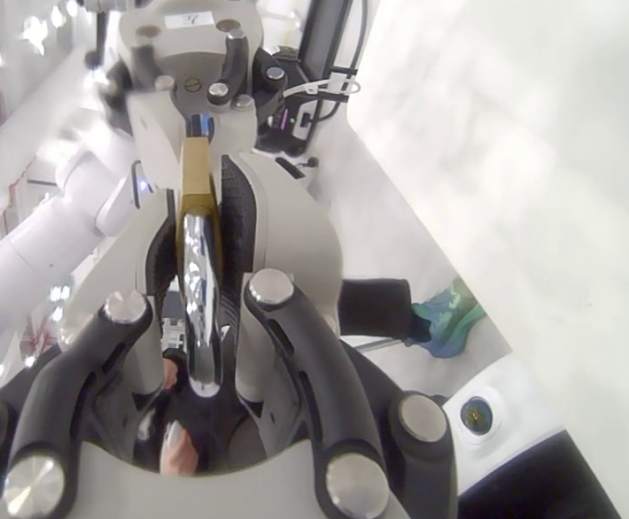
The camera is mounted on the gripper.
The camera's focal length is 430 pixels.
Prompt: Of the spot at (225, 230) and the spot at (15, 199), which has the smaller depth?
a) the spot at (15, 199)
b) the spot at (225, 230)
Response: b) the spot at (225, 230)

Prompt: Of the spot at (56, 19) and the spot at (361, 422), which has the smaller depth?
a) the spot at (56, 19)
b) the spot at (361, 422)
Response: b) the spot at (361, 422)

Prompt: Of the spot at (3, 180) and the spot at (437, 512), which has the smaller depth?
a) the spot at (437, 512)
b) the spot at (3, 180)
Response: a) the spot at (437, 512)

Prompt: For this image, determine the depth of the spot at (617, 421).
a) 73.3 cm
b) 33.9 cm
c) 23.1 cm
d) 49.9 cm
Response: c) 23.1 cm

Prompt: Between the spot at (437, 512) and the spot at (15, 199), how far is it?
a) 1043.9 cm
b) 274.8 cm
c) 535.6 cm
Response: c) 535.6 cm

